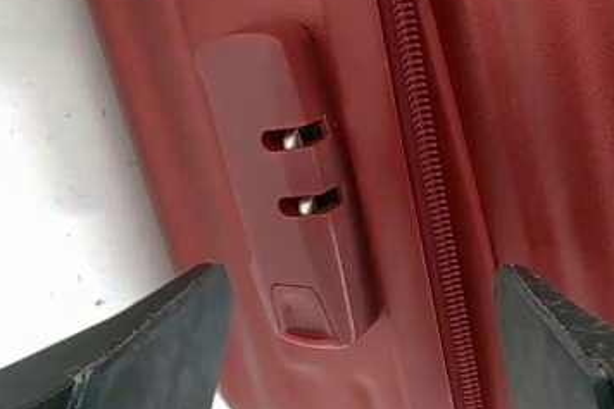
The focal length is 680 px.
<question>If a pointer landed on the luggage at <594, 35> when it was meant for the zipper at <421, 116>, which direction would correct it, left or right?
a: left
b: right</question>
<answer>a</answer>
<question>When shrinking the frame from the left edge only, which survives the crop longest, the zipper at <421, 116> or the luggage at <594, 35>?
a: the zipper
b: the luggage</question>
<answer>b</answer>
